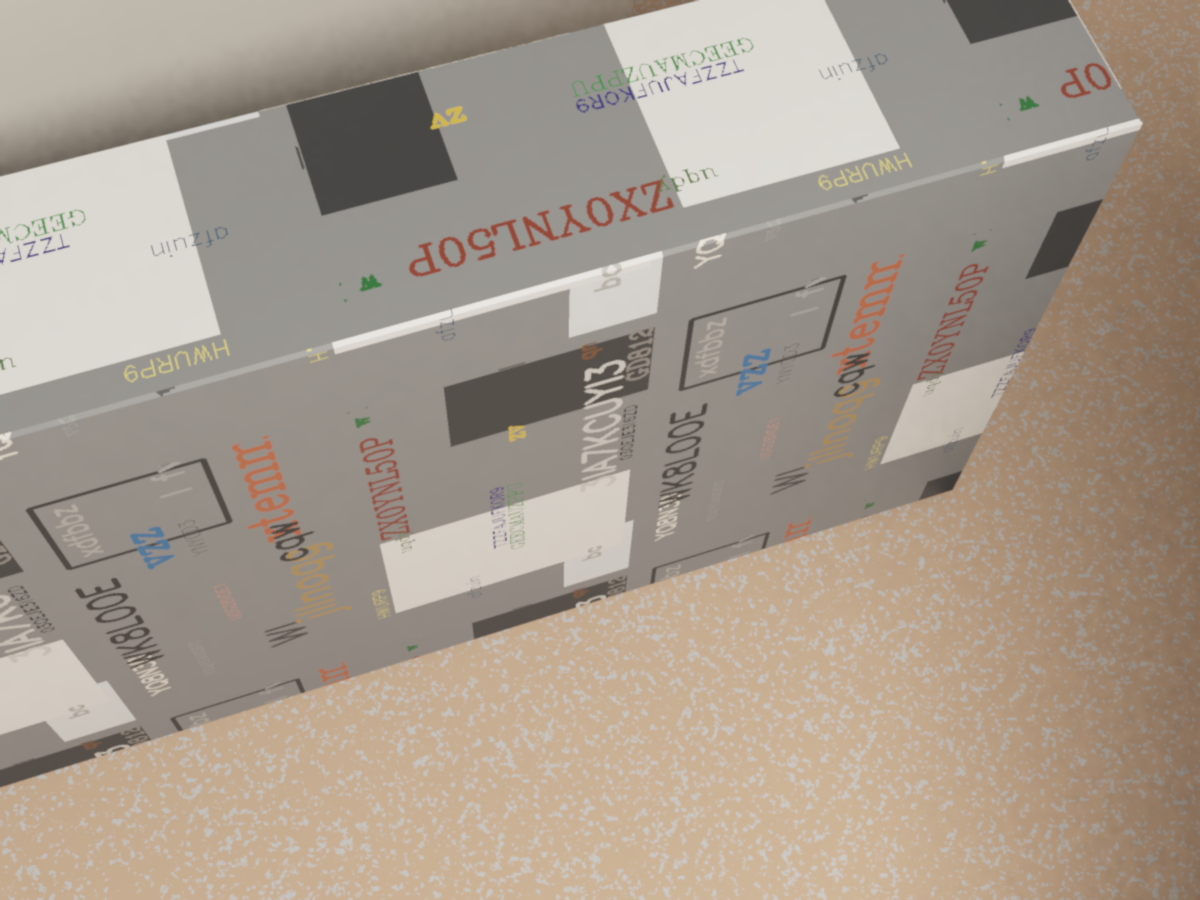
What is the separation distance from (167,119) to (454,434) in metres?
0.157

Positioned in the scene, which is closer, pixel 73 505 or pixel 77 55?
pixel 73 505

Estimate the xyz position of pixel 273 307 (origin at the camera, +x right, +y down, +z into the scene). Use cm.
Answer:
(-6.0, -2.6, 30.7)

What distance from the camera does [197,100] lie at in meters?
0.452

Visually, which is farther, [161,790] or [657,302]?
[161,790]

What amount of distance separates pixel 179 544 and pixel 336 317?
2.98 inches

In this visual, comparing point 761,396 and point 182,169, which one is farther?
point 761,396

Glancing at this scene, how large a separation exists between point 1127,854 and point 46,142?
33.8 cm

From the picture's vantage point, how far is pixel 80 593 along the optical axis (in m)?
0.357

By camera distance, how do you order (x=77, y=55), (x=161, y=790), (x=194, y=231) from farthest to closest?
(x=161, y=790), (x=77, y=55), (x=194, y=231)

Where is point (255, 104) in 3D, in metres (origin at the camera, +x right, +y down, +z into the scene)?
(-0.097, -0.097, 0.469)

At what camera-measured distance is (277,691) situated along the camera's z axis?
0.448 m

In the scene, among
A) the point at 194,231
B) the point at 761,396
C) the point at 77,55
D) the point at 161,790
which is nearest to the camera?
the point at 194,231

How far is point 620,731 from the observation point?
1.491ft

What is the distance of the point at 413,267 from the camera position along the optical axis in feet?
1.022

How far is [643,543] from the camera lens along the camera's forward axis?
44.3cm

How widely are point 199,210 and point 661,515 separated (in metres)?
0.158

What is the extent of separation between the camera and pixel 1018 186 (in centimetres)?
33.7

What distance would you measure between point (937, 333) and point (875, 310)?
2.8 cm

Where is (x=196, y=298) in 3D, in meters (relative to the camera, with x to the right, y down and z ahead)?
(-0.074, -0.028, 0.307)

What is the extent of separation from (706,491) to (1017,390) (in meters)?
0.130

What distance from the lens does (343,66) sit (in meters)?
0.481

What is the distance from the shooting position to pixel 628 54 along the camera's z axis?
33.5 cm
